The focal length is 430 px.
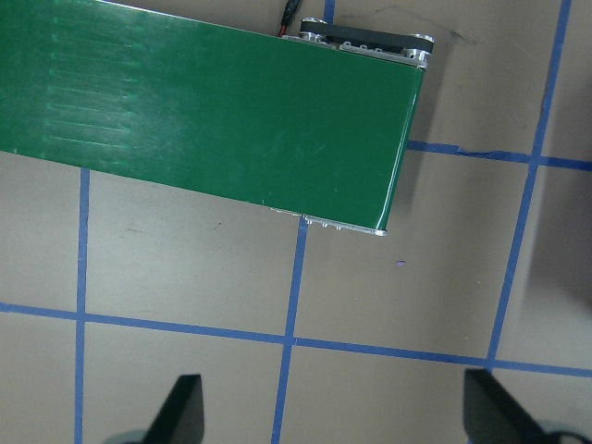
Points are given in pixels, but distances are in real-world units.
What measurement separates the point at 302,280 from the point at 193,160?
0.616ft

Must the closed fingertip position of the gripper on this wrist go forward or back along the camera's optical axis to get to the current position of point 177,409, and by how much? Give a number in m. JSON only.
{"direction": "back", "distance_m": 0.039}

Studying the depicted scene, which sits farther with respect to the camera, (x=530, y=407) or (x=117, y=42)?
(x=530, y=407)

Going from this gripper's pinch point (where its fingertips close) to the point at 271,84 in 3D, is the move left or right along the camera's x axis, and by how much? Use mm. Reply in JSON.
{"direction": "left", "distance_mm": 35}

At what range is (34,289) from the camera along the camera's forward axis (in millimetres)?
502

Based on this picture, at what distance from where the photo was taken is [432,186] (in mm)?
476

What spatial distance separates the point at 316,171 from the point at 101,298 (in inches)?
11.83

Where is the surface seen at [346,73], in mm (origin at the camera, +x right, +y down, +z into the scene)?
(43, -132, 383)

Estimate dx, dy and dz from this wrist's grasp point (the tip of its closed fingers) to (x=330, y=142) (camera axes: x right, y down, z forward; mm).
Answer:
(18, -131, 236)

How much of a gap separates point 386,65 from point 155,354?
0.411m

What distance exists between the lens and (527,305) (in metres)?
0.502

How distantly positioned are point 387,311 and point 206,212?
23.8 centimetres

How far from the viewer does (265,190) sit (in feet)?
1.331

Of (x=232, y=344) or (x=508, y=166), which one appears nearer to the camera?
(x=508, y=166)

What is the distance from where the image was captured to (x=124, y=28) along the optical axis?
0.382 m

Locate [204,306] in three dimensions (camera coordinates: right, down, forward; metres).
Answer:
(-0.109, 0.099, 0.504)

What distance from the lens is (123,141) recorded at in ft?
1.309

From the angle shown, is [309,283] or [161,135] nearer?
[161,135]

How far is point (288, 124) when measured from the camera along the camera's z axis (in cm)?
39.3

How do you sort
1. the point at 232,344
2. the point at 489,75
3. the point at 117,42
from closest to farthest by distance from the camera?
1. the point at 117,42
2. the point at 489,75
3. the point at 232,344

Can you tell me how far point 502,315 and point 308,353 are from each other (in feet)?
0.763

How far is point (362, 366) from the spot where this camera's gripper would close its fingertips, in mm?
381

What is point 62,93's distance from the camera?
0.393 m

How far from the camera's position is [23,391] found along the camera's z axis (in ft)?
1.730

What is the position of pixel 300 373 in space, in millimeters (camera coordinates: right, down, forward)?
(3, 182, 519)

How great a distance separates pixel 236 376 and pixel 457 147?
36.9 centimetres

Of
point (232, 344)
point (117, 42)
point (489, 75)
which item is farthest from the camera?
point (232, 344)
